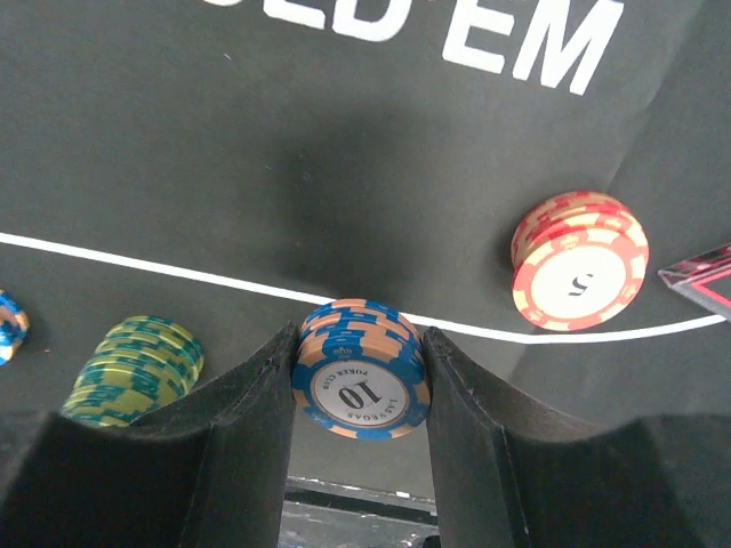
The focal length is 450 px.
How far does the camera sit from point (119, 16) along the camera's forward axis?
0.120 m

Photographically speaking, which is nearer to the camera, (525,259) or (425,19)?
(425,19)

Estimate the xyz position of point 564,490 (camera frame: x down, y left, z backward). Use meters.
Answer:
(0.024, -0.023, -0.050)

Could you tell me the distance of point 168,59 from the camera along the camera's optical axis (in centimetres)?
12.6

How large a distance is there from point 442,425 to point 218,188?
103 mm

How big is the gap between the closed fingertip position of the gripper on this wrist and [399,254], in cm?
3.4

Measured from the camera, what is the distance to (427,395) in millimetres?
128

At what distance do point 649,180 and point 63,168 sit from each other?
0.627ft

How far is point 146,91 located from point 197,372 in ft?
0.372

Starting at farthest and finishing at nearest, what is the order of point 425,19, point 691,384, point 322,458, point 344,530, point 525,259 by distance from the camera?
point 344,530, point 322,458, point 691,384, point 525,259, point 425,19

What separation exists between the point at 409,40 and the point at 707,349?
0.170m

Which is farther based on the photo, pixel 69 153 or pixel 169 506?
pixel 69 153

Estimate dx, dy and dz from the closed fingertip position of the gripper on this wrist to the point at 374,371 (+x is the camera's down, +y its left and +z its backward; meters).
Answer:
(0.006, -0.004, 0.023)

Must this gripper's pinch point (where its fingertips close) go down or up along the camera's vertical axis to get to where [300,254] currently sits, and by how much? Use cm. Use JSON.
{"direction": "up", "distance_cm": 2.9}

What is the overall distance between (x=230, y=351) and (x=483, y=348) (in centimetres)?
10.9

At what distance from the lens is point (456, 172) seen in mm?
142

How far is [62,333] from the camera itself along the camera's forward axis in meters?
0.196

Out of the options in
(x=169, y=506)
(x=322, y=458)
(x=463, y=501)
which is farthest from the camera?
(x=322, y=458)

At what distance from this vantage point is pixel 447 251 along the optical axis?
0.524 feet

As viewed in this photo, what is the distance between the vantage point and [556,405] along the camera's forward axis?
0.207 m

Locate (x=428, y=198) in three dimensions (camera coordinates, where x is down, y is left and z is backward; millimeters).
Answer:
(-27, -21, -148)

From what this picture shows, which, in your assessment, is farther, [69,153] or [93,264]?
[93,264]

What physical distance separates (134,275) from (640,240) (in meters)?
0.178

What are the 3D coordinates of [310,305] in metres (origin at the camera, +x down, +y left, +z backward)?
(0.011, 0.022, -0.178)

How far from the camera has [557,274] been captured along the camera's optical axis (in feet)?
0.454

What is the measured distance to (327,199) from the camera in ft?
0.493

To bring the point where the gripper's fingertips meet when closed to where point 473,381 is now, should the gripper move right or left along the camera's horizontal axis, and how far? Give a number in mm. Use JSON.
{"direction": "right", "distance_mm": 25}
